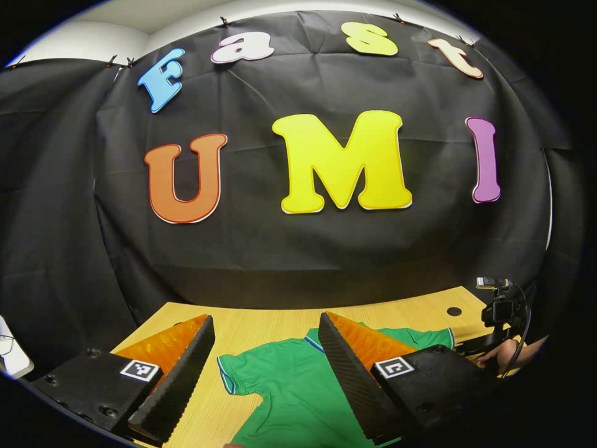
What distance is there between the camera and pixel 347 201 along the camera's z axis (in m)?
0.42

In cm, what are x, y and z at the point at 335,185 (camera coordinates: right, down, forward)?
(8.2, -9.5, 41.9)

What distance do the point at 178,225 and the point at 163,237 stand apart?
0.07 meters

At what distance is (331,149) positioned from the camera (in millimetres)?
404

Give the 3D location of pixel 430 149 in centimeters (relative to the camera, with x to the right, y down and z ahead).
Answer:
(32.5, -20.0, 37.4)

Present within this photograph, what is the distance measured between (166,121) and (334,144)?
0.45 m

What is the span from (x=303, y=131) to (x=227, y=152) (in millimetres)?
182

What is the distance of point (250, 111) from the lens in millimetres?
393

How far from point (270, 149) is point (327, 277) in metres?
0.36

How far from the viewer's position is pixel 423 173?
390 mm

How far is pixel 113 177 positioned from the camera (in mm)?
374

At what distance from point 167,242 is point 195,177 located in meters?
0.21

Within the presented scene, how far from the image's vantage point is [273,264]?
1.496ft

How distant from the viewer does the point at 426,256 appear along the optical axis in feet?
1.43

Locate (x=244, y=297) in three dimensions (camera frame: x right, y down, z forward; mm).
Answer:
(-135, 219, 471)

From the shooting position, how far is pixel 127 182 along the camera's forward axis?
0.39 metres

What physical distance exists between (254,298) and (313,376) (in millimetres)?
278

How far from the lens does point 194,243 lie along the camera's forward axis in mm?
442
